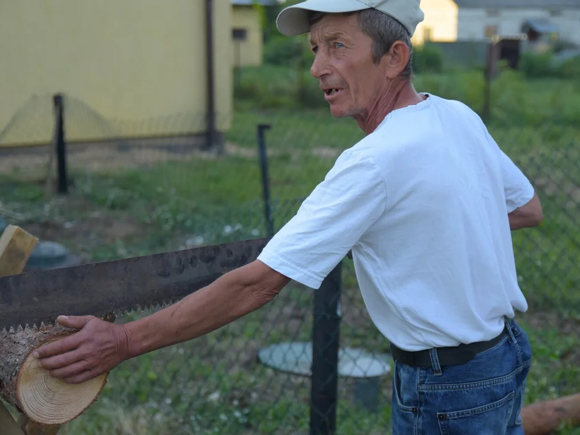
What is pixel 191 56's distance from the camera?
41.2ft

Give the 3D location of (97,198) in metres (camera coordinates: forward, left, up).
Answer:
(9.02, 2.40, 0.24)

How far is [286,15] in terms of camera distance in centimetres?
215

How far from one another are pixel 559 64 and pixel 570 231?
1110 inches

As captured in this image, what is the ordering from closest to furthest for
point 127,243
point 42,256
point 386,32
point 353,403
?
point 386,32 < point 353,403 < point 42,256 < point 127,243

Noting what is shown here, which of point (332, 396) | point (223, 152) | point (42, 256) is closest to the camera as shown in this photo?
point (332, 396)

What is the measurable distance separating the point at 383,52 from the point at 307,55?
946 inches

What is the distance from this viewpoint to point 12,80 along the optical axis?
411 inches

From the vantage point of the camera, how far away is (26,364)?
198 centimetres

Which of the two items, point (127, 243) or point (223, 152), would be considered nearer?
point (127, 243)

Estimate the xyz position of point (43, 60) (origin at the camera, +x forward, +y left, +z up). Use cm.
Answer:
(1079, 367, 235)

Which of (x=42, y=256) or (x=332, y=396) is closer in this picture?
(x=332, y=396)

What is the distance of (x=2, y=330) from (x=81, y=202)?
7.30m

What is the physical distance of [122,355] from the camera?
6.31ft

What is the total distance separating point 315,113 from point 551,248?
40.2 feet

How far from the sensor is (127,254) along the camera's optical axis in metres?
6.49

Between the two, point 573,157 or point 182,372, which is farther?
point 573,157

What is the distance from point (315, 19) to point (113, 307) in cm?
104

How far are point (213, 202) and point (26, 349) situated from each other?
695 centimetres

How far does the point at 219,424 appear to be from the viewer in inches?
147

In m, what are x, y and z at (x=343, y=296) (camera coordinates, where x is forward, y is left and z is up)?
(5.77, -0.43, -0.63)

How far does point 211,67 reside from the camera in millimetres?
12641

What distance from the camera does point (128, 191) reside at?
950cm
